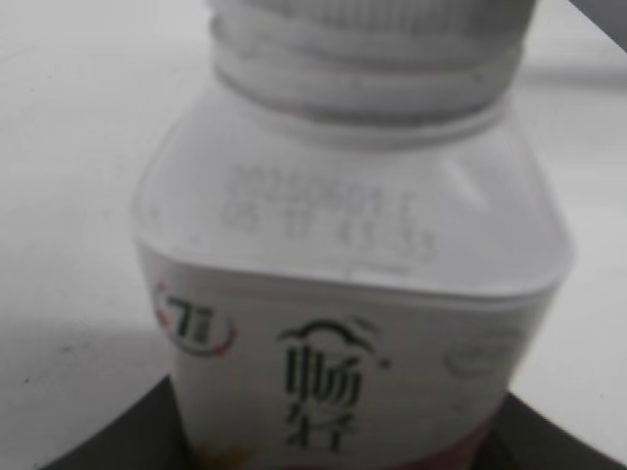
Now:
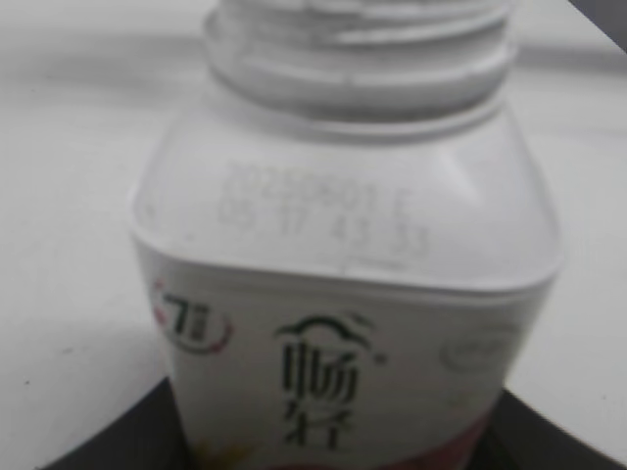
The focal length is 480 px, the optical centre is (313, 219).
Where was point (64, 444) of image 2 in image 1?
[62, 443]
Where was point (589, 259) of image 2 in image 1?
[590, 259]
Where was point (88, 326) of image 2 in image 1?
[87, 325]
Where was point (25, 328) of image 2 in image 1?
[24, 327]
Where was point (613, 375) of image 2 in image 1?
[615, 375]
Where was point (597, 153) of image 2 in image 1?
[597, 153]
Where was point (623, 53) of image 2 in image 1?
[624, 54]
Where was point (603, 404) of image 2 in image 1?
[605, 405]
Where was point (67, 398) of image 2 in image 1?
[65, 397]
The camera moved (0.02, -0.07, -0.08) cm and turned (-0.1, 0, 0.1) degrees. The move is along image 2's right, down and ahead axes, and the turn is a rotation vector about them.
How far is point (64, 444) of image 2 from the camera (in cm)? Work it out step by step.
In image 1: (62, 443)
Lens distortion: small
With the camera's turn undone = (62, 443) rotated by (0.1, 0, -0.1) degrees = (63, 442)
Parallax in y = 442 − 444 = -2 px, too small to triangulate
Depth ≈ 11.8 cm
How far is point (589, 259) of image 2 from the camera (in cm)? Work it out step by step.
In image 1: (590, 259)
Lens distortion: small
With the camera's turn undone = (590, 259) rotated by (0.1, 0, -0.1) degrees = (590, 258)
Parallax in x = 590 − 589 = 1 px, too small to triangulate
Depth ≈ 18.2 cm
